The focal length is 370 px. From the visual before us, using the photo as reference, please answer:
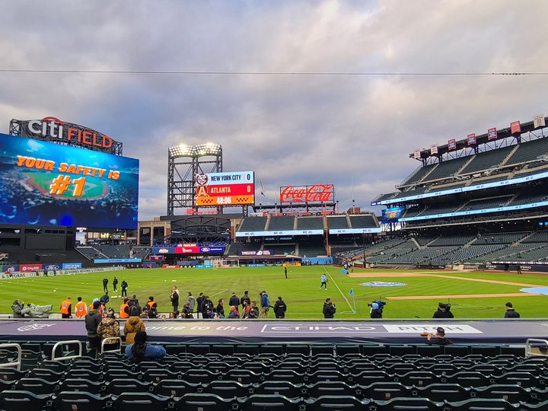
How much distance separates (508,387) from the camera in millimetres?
4916

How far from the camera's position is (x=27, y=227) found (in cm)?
6533

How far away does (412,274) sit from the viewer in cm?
4508

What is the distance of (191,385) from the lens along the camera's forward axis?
16.1ft

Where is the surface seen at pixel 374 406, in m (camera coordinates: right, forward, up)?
(1.09, 4.06, -2.21)

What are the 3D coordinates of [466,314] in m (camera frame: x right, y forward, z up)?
(9.33, 18.17, -5.30)

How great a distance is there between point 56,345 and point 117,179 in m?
72.7

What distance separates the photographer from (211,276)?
48.6 metres

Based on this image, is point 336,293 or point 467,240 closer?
point 336,293

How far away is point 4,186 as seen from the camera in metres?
60.4

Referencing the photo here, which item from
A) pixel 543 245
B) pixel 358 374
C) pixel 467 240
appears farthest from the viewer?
pixel 467 240

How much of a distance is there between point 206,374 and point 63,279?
47.4 metres

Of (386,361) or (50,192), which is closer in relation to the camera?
(386,361)

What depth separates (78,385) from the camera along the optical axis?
4.92 metres

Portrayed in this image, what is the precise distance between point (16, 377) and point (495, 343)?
33.6ft

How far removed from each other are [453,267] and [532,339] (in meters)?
48.0

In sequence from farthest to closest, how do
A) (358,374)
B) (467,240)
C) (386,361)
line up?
(467,240) > (386,361) > (358,374)

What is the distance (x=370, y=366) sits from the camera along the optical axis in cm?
662

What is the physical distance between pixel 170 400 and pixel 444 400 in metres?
3.50

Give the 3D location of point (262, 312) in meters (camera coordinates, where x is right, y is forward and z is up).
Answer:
(-0.60, 17.55, -5.11)

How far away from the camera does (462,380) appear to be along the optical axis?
5527 mm

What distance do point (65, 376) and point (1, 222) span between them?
230 feet
